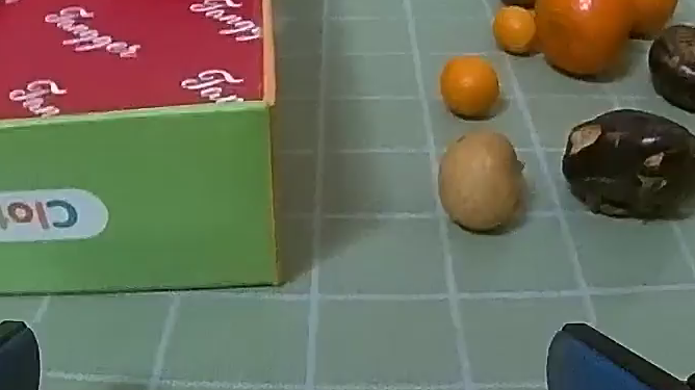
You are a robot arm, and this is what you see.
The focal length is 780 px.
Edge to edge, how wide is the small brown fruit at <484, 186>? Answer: 2.5 cm
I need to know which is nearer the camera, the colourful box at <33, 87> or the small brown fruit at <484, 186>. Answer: The small brown fruit, by the look of it.
